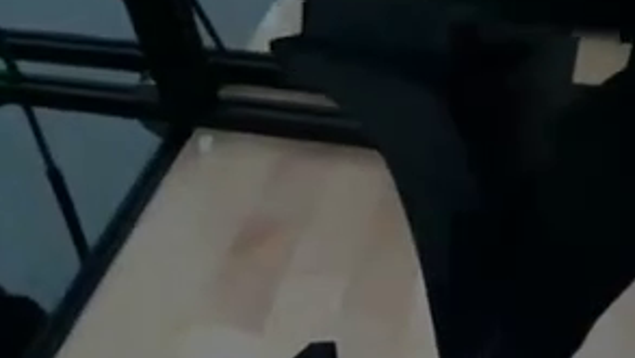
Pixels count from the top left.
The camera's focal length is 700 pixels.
I'm trying to figure out if the point at (202, 218) or the point at (44, 83) is closer to the camera. Which?

The point at (202, 218).

How far away from the viewer does the point at (48, 354) sit? (Unit: centimetres)

43.3 centimetres.

Please identify which of the point at (599, 241) and the point at (178, 222) is nearest the camera.

The point at (599, 241).

How far apart are the point at (48, 354) and the point at (44, 83) in real space, point to point? (Unit: centimetres)

27.2 centimetres.

Depth reading at the point at (131, 307)? (Unit: centimetres)

45.0 centimetres.

camera to the point at (120, 278) distance pls
(Unit: centimetres)

46.9 centimetres.

Report the point-to-point distance between the point at (599, 241) and the point at (120, 278). (Unit: centimetres)

41.6 centimetres.

